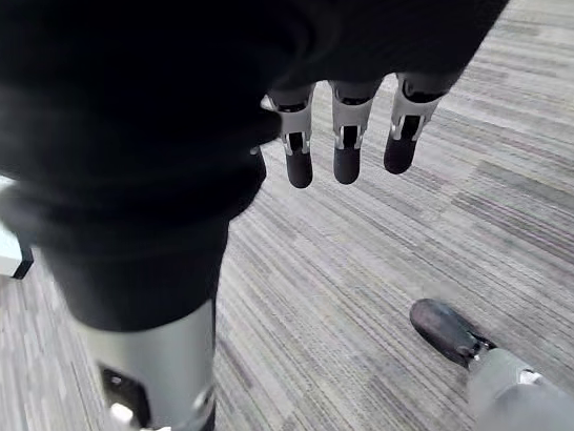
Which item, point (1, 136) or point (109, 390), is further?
point (109, 390)

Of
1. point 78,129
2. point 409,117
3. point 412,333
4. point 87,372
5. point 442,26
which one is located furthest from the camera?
point 87,372

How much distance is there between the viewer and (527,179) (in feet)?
1.90

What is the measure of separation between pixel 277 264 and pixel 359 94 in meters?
0.65

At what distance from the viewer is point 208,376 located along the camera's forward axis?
0.09 metres

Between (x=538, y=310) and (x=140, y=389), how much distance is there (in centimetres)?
59.9

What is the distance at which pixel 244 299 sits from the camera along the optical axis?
0.77 meters

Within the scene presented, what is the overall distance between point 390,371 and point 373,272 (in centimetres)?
17.6

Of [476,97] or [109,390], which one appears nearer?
[109,390]

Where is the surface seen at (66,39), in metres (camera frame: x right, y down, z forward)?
(-0.030, -0.024, 0.046)

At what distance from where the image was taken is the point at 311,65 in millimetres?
79

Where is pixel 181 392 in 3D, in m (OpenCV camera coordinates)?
(-0.027, 0.045, 0.083)

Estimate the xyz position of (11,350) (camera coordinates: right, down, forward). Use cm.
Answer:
(-99.6, 48.9, 118.9)

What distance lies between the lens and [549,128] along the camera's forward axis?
600mm

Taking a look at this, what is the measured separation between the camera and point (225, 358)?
0.73 metres

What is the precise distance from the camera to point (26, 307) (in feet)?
4.11

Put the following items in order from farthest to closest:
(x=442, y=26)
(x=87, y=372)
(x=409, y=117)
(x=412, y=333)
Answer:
1. (x=87, y=372)
2. (x=412, y=333)
3. (x=409, y=117)
4. (x=442, y=26)

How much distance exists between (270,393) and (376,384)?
8.53 inches

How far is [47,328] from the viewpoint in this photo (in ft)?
3.70

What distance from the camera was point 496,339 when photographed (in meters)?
0.51

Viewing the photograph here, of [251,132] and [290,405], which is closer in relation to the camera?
[251,132]

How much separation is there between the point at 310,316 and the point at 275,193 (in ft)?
1.08

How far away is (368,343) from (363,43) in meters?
0.59
